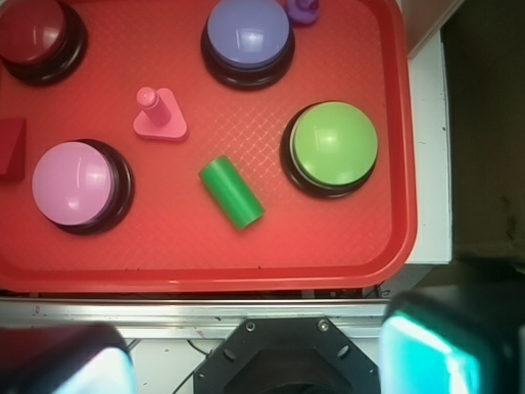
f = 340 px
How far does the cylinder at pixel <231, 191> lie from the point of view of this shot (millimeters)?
274mm from the camera.
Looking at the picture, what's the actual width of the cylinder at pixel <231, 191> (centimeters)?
It measures about 2.8cm.
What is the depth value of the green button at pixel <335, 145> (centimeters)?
26.7cm from the camera.
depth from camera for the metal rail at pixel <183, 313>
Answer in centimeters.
Around 28.5cm.
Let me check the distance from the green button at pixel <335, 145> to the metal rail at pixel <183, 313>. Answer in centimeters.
Around 18.8cm, point to point.
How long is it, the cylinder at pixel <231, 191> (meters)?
It's 0.061m long.
